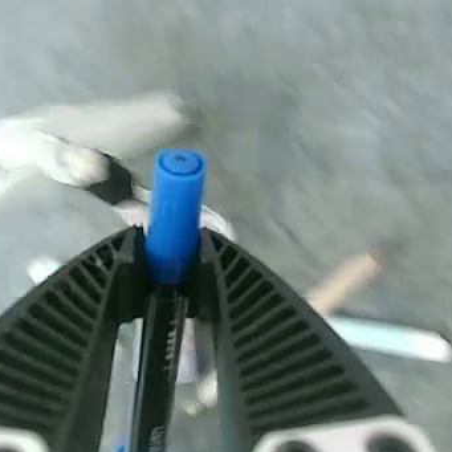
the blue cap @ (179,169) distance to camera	11.8 centimetres
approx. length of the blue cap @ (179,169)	2.8 centimetres
